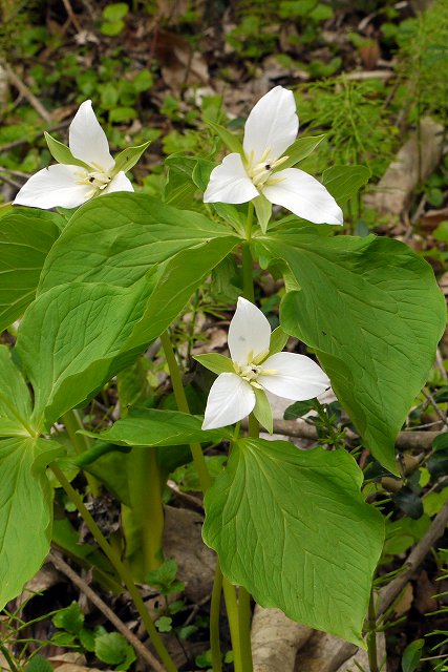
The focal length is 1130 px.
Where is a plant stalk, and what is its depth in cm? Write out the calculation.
Location: (186, 410)
Edges: (165, 332), (207, 489)
Size in pixels = √((207 - 165)² + (489 - 332)²) = 163 px
True size ≈ 10.2 cm
Depth = focal length · true size / size in pixels = 1130 · 10.2 / 163 = 70.7 cm
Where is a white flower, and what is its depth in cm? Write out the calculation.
Location: (267, 162)
Edges: (248, 117), (315, 223)
Size in pixels = √((315 - 248)² + (223 - 117)²) = 125 px
True size ≈ 7.0 cm
Depth = focal length · true size / size in pixels = 1130 · 7.0 / 125 = 63.3 cm
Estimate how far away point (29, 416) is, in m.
0.692
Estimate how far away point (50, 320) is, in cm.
65.9
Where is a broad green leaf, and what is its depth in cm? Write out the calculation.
Location: (103, 327)
Edges: (29, 377), (235, 238)
Size in pixels = √((235 - 29)² + (377 - 238)²) = 249 px
True size ≈ 14.1 cm
Depth = focal length · true size / size in pixels = 1130 · 14.1 / 249 = 64.0 cm
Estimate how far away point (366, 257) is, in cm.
64.8
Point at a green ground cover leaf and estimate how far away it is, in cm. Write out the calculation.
Location: (296, 533)
Edges: (235, 445), (363, 645)
Size in pixels = √((363 - 235)² + (645 - 445)²) = 237 px
True size ≈ 13.0 cm
Depth = focal length · true size / size in pixels = 1130 · 13.0 / 237 = 62.0 cm
